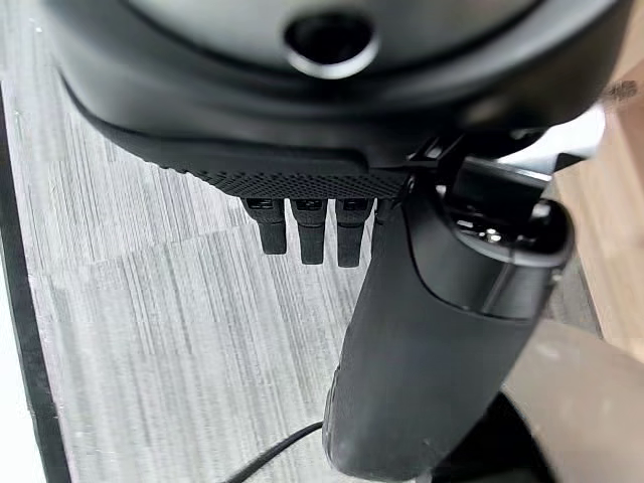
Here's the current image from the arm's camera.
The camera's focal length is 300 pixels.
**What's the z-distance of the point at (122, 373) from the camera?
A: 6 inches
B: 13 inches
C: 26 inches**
C

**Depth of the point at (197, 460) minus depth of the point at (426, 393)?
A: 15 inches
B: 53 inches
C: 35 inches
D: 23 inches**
D

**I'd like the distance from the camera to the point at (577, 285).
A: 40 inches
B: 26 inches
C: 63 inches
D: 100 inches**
B

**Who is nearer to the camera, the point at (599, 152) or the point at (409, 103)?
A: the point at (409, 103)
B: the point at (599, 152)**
A

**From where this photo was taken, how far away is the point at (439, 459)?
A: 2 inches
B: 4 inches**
B

